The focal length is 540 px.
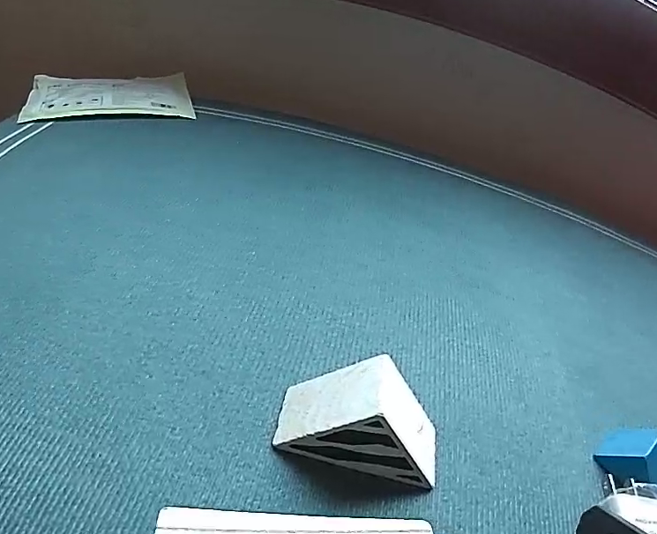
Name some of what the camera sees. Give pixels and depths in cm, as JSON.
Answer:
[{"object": "blue wedge", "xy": [630, 455], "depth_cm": 19.6}, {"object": "green table", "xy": [26, 340], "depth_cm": 18.9}]

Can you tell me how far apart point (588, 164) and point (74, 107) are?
0.482 meters

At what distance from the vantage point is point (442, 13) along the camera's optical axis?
1.562ft

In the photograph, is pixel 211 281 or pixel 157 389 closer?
pixel 157 389

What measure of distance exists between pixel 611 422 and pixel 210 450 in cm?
19.1

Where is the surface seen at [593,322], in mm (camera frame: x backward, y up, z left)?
(-313, -26, -167)

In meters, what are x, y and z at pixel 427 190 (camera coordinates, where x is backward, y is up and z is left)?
(-0.406, 0.060, -0.074)

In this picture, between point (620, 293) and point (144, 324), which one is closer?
point (144, 324)

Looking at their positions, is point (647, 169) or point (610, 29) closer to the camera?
point (610, 29)

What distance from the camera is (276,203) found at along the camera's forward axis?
0.329 m

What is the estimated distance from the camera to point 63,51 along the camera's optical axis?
1.680 ft

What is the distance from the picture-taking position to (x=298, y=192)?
34.8 cm

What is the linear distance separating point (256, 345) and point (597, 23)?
477 mm

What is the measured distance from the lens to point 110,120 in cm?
40.0

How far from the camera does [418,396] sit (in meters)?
0.213

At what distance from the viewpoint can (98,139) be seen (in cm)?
36.4

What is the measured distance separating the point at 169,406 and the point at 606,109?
51.0 centimetres

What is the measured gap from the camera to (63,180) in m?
0.304
